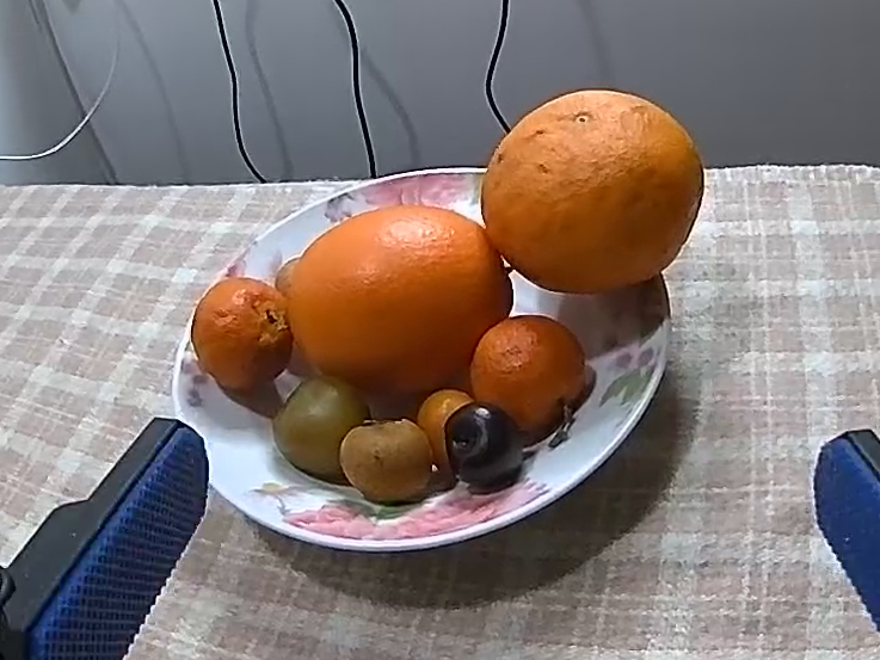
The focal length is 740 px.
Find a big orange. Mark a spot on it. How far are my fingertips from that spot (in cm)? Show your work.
Where the fingertips would meet: at (512, 427), depth ≈ 12.9 cm
Big orange: at (592, 192), depth ≈ 21.4 cm
Forward = object depth − fingertip depth = 21.4 − 12.9 = 8.5 cm
Right of the fingertips ≈ 2.4 cm
Down from the fingertips ≈ -4.6 cm
Straight-line distance = √(forward² + right² + down²) = √(8.5² + 2.4² + (-4.6)²) = 10.0 cm
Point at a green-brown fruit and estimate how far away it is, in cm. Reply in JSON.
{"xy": [324, 425], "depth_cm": 21.7}
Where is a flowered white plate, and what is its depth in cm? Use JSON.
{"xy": [620, 413], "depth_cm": 21.1}
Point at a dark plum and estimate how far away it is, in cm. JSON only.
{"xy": [482, 445], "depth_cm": 20.0}
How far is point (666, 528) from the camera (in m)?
0.210
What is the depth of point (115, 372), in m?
0.294
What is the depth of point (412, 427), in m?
0.212
